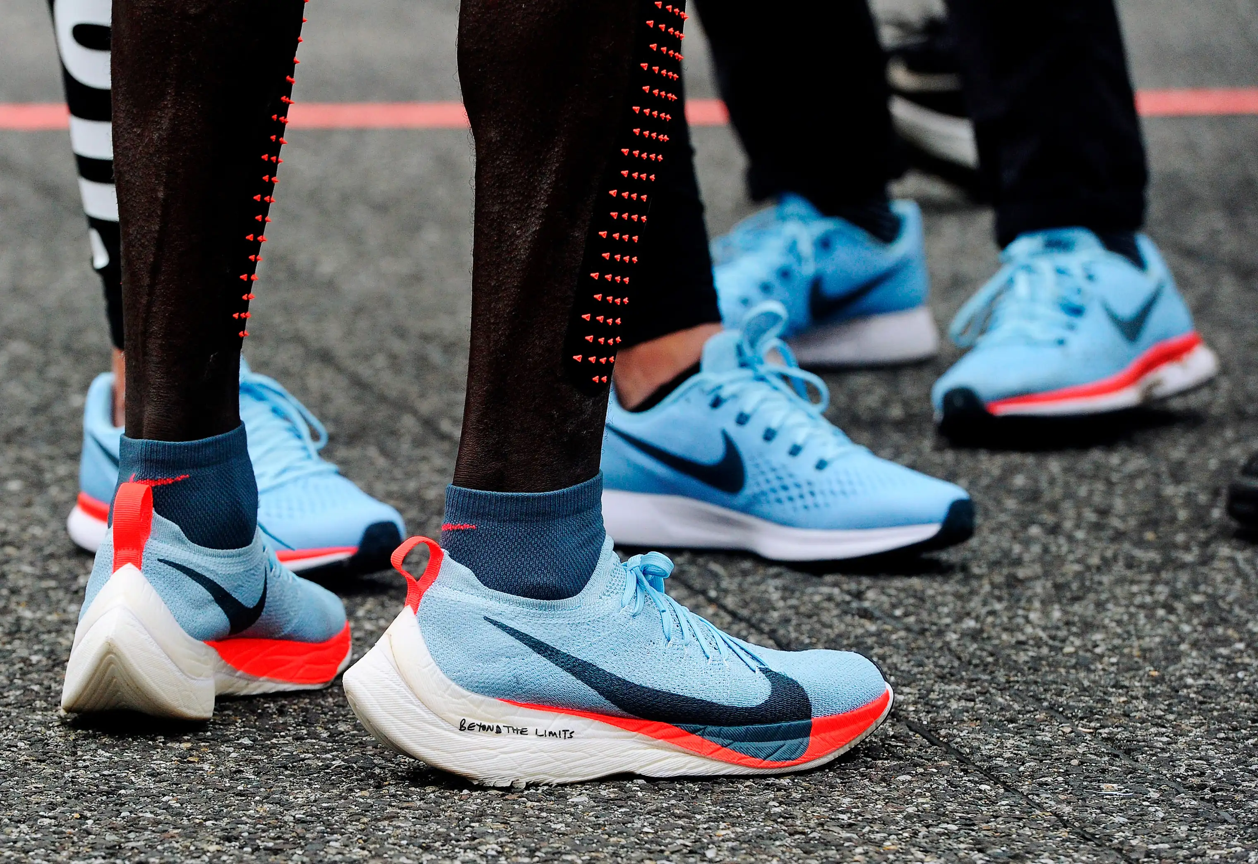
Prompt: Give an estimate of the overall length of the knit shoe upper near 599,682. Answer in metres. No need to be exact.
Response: About 0.28 m

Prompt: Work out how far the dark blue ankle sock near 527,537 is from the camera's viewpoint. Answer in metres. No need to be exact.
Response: About 1.16 m

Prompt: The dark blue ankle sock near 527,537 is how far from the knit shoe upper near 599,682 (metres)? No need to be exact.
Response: About 0.09 m

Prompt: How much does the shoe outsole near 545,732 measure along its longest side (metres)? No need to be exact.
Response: About 0.27 m

